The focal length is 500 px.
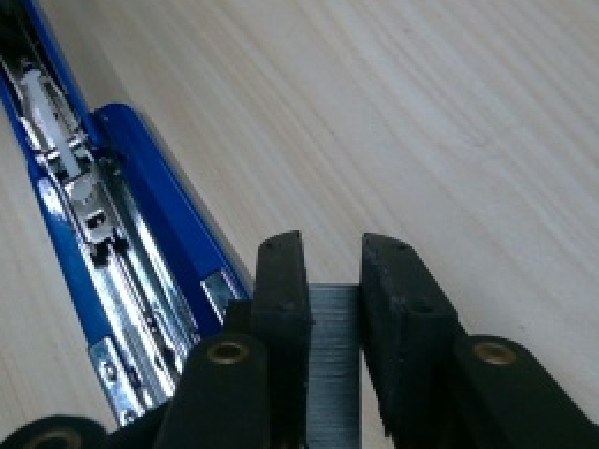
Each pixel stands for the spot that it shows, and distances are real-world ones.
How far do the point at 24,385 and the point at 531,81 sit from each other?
0.715 feet

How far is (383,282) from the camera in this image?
84mm

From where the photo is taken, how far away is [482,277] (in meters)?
0.17

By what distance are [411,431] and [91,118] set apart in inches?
5.83

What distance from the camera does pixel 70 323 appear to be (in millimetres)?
183

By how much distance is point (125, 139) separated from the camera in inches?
7.51

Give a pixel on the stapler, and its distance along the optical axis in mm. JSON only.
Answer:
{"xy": [86, 199], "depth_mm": 162}

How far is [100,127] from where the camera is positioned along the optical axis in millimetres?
181

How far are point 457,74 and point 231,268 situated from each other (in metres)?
0.11

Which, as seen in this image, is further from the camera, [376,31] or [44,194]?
[376,31]

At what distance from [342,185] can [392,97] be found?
0.04m

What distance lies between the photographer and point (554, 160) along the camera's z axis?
0.586ft

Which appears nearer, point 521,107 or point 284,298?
point 284,298

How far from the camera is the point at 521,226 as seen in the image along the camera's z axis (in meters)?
0.17

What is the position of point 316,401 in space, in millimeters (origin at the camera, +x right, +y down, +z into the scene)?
(3, 32, 90)

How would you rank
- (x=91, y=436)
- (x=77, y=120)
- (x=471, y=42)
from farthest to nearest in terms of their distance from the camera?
(x=471, y=42), (x=77, y=120), (x=91, y=436)

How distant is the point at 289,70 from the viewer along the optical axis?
0.668 feet

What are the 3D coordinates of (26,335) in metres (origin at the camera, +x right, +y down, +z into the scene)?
(-0.103, 0.042, 0.184)
